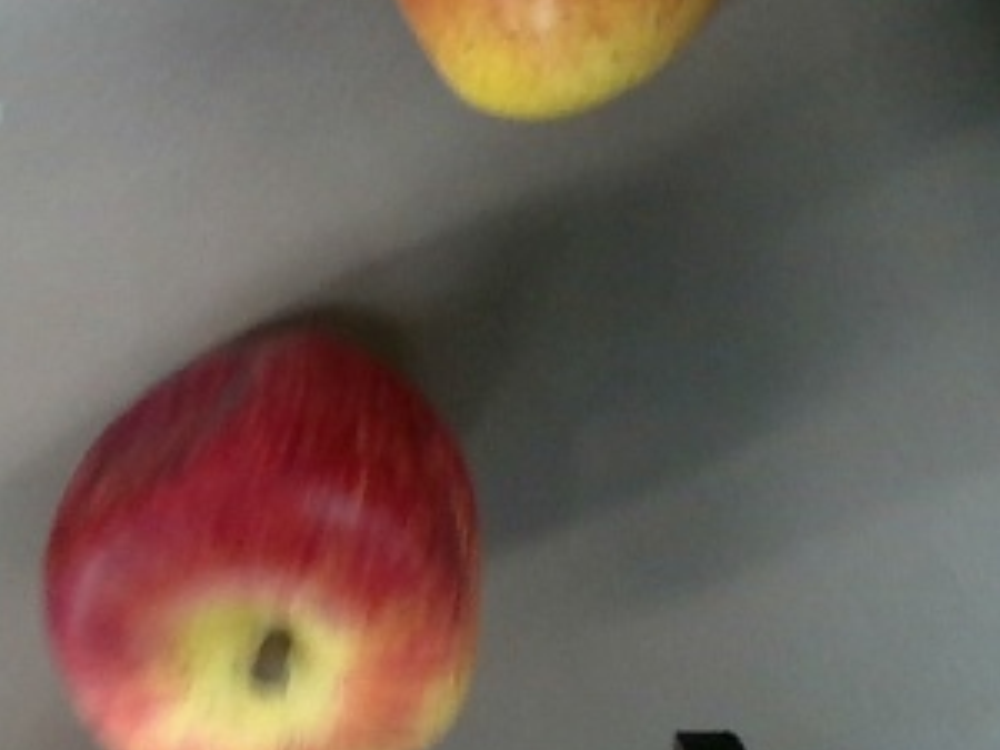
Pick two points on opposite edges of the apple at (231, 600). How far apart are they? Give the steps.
True size ≈ 6.9 cm
Edges: (63, 685), (472, 481)
Size in the image = √((472 - 63)² + (685 - 481)²) = 457 px
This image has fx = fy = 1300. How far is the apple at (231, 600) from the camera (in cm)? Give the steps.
Depth = focal length · true size / size in the image = 1300 · 6.9 / 457 = 19.6 cm
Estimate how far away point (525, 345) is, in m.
0.233
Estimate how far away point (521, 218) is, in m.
0.223
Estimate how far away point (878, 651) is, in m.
0.259
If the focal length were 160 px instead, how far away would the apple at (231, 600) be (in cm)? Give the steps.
Depth = focal length · true size / size in the image = 160 · 6.9 / 457 = 2.4 cm
